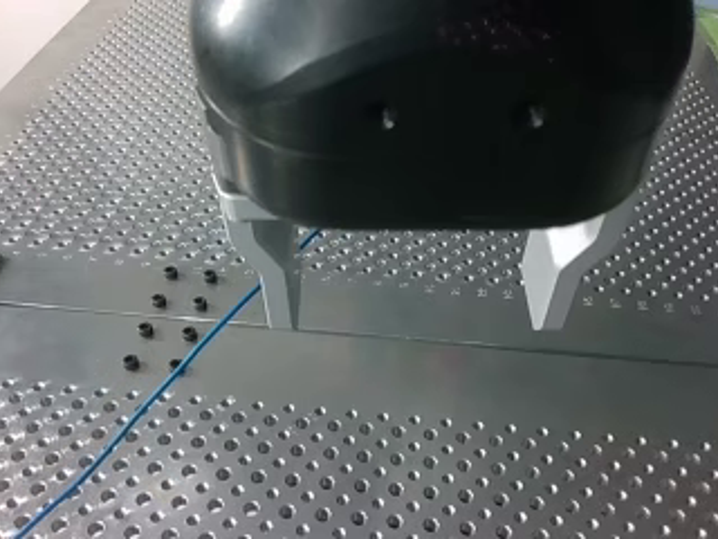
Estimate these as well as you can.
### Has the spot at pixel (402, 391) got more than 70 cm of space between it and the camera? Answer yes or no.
No.

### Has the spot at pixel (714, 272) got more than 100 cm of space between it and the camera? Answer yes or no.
No.

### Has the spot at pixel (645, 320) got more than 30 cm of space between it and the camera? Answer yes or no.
Yes.

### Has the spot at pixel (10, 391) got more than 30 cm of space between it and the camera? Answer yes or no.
Yes.

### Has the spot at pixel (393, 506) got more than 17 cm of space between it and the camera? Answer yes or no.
Yes.

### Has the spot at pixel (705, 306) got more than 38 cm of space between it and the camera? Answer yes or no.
Yes.

